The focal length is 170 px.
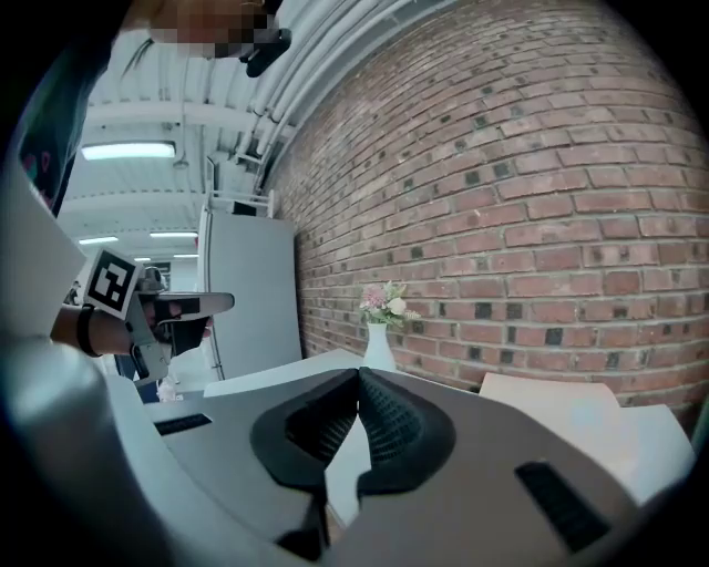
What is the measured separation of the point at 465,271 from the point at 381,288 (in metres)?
0.24

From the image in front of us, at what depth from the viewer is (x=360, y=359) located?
27.39 inches

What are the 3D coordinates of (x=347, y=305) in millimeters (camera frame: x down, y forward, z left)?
(100, 782, 45)

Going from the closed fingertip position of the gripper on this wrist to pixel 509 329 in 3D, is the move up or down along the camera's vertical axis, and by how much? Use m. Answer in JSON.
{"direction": "down", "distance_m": 0.061}

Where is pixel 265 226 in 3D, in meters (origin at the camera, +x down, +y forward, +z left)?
(-0.354, 0.926, 0.563)

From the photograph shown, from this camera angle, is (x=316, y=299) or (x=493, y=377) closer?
(x=493, y=377)

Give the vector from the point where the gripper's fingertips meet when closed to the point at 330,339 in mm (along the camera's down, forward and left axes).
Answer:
(259, 801, 140)

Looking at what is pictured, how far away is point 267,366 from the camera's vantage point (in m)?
0.90

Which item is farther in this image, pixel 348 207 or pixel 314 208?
pixel 314 208

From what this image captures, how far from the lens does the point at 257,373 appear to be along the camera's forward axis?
1.849 ft

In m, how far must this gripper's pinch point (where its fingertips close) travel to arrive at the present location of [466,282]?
0.43

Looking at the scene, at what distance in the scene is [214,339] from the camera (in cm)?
70.5

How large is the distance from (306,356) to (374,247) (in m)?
0.97

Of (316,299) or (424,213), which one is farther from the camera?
(316,299)

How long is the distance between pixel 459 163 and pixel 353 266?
54.7 centimetres

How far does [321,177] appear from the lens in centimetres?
92.1

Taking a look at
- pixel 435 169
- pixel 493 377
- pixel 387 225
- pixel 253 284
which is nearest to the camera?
pixel 493 377

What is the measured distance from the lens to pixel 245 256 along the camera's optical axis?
2.768ft

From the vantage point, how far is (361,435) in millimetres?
290

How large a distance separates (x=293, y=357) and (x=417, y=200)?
1.12m

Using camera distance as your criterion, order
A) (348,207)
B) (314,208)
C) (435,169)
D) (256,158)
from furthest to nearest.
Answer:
(256,158)
(314,208)
(348,207)
(435,169)

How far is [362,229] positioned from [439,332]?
0.49 m

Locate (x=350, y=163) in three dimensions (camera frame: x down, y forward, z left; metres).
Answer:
(-0.598, 0.724, 0.031)

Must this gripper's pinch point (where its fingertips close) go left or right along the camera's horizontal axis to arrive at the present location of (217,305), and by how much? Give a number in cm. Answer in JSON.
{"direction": "left", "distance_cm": 18.8}

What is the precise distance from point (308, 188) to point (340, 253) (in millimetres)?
623

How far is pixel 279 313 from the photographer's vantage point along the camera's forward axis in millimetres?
982

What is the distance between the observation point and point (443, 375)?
17.77 inches
